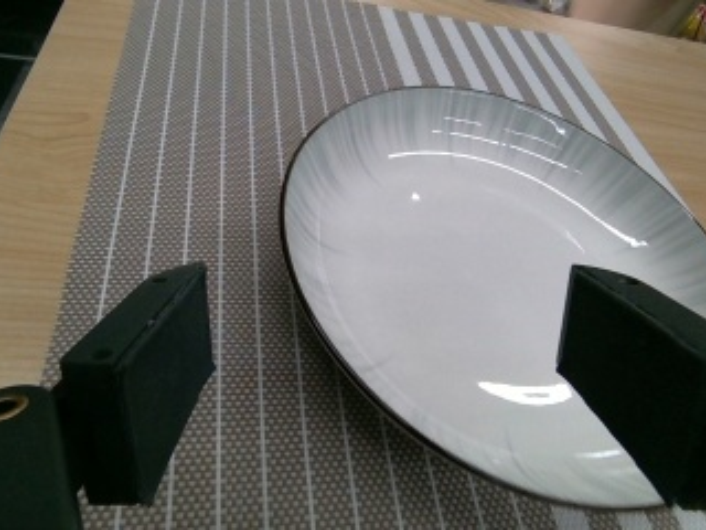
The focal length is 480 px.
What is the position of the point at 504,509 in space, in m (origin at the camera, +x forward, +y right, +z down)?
(0.147, 0.046, 0.075)

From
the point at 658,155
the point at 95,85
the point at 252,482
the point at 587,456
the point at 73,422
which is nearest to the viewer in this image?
the point at 73,422

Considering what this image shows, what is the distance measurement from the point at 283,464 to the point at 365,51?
0.771 ft

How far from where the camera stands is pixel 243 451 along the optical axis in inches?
5.52

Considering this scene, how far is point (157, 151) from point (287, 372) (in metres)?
0.113

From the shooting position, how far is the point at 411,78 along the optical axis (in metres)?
0.277

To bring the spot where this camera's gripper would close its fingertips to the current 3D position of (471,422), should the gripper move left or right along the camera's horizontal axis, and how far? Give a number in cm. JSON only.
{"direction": "right", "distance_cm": 3.1}

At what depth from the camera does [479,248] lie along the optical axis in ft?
0.681

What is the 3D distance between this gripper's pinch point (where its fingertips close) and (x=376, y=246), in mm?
82

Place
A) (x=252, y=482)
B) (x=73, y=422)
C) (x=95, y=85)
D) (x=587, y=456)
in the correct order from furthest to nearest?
(x=95, y=85), (x=587, y=456), (x=252, y=482), (x=73, y=422)

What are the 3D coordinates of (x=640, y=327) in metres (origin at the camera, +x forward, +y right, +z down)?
(0.075, 0.045, 0.010)

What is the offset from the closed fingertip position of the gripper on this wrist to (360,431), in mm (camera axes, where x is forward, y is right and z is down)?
(39, -6, 46)

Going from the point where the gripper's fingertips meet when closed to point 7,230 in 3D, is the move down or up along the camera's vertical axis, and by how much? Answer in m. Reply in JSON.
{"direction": "up", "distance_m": 0.018}

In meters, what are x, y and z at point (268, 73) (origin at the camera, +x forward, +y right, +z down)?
(0.248, -0.044, -0.100)

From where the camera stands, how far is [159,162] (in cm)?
19.8

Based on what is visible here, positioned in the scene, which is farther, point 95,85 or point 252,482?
point 95,85

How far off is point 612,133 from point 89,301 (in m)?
0.298

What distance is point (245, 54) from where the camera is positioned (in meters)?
0.252

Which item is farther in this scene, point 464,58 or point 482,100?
point 464,58

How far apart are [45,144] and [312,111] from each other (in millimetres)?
118

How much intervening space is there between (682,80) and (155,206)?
0.398 metres

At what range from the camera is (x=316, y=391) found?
0.512 feet

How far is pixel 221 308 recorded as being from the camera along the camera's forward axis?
0.165 m

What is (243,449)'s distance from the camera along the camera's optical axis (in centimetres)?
14.0

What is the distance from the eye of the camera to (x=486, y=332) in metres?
0.183

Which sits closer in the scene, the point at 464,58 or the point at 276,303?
the point at 276,303

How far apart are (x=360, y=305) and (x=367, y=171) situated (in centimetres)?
6.3
